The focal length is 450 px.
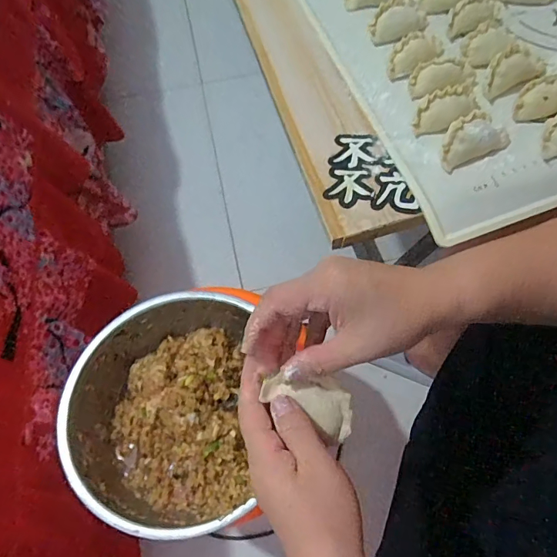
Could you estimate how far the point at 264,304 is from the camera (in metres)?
0.277

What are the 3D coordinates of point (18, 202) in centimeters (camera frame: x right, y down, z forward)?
(-32.5, -9.4, 60.8)

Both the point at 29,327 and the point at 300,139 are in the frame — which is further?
the point at 29,327

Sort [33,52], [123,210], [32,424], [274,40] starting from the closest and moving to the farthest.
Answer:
[274,40] → [32,424] → [33,52] → [123,210]

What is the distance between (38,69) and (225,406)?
62.0 cm

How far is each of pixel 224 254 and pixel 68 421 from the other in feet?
2.032

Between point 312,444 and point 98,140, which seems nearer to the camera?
point 312,444

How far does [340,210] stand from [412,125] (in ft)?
0.314

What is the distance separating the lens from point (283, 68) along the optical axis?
0.403m

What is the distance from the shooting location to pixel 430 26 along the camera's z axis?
418 millimetres

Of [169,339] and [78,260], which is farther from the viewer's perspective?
[78,260]

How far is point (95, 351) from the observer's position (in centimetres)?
46.8

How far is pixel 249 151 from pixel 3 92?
42.1 centimetres

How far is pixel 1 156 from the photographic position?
23.86 inches

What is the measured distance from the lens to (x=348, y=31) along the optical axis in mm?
420

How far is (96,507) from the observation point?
395 mm

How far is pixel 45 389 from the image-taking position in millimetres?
547

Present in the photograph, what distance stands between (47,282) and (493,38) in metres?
0.582

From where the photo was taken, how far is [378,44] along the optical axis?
0.409 meters

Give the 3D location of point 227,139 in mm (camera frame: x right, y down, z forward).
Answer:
(-111, -315, 1062)

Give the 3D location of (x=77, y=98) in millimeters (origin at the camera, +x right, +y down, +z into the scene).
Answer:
(-360, -323, 874)

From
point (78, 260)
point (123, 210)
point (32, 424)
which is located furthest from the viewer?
point (123, 210)

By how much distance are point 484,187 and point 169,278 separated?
71.3 centimetres
